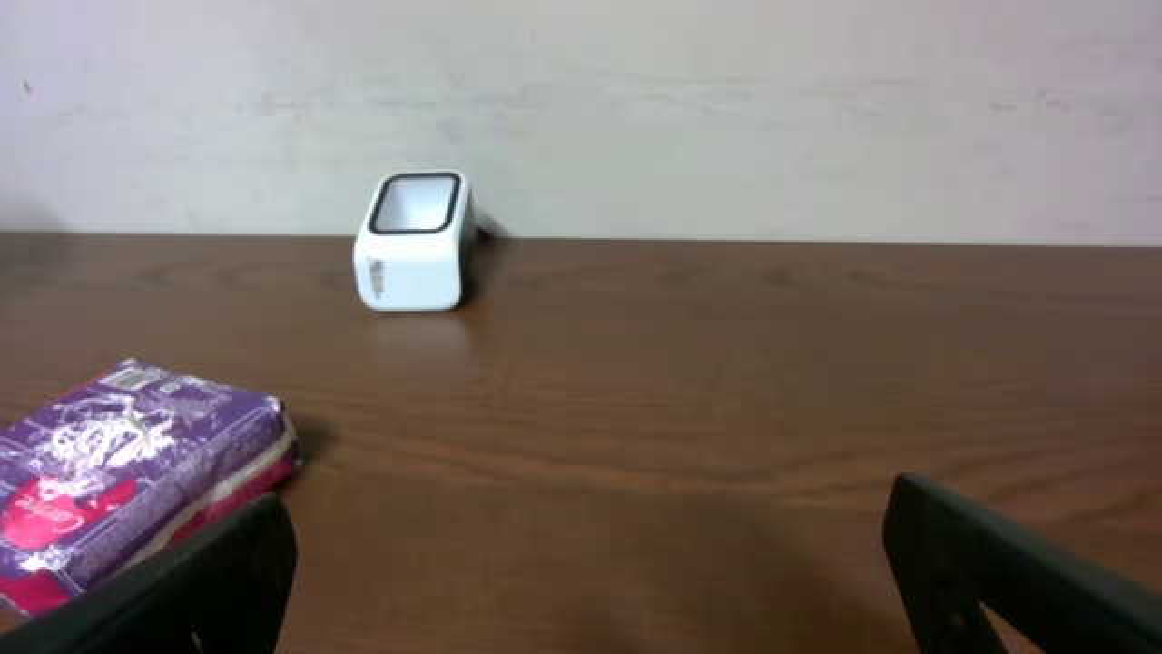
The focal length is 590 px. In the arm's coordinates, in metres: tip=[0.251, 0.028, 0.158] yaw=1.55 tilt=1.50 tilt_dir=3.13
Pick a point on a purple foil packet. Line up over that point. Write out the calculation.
Purple foil packet: pixel (135, 460)
Spot straight below the gripper: below the image
Gap right in the image ≈ -0.213 m
Gap up in the image ≈ 0.140 m
Image right, in the arm's axes = (cos(yaw), sin(yaw)) = (cos(1.55), sin(1.55)) = (0.021, 1.000)
Image up, in the arm's axes = (-sin(yaw), cos(yaw)) = (-1.000, 0.021)
Move = gap right · image right + gap up · image up = -0.213 · (0.021, 1.000) + 0.140 · (-1.000, 0.021) = (-0.144, -0.210) m
Target = tip + move = (0.251, 0.028) + (-0.144, -0.210) = (0.107, -0.182) m
Distance to move = √((-0.144)² + (-0.210)²) = 0.255 m
Already lined up (within 0.02 m)? 0.255 ≥ 0.02, so no
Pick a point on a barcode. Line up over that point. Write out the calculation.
Barcode: pixel (131, 378)
Spot straight below the gripper: below the image
Gap right in the image ≈ -0.261 m
Gap up in the image ≈ 0.208 m
Image right, in the arm's axes = (cos(yaw), sin(yaw)) = (cos(1.55), sin(1.55)) = (0.021, 1.000)
Image up, in the arm's axes = (-sin(yaw), cos(yaw)) = (-1.000, 0.021)
Move = gap right · image right + gap up · image up = -0.261 · (0.021, 1.000) + 0.208 · (-1.000, 0.021) = (-0.213, -0.257) m
Target = tip + move = (0.251, 0.028) + (-0.213, -0.257) = (0.038, -0.229) m
Distance to move = √((-0.213)² + (-0.257)²) = 0.334 m
Already lined up (within 0.02 m)? 0.334 ≥ 0.02, so no
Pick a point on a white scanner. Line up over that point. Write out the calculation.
White scanner: pixel (413, 242)
Spot straight below the gripper: below the image
Gap right in the image ≈ -0.139 m
Gap up in the image ≈ 0.376 m
Image right, in the arm's axes = (cos(yaw), sin(yaw)) = (cos(1.55), sin(1.55)) = (0.021, 1.000)
Image up, in the arm's axes = (-sin(yaw), cos(yaw)) = (-1.000, 0.021)
Move = gap right · image right + gap up · image up = -0.139 · (0.021, 1.000) + 0.376 · (-1.000, 0.021) = (-0.379, -0.131) m
Target = tip + move = (0.251, 0.028) + (-0.379, -0.131) = (-0.128, -0.103) m
Distance to move = √((-0.379)² + (-0.131)²) = 0.401 m
Already lined up (within 0.02 m)? 0.401 ≥ 0.02, so no
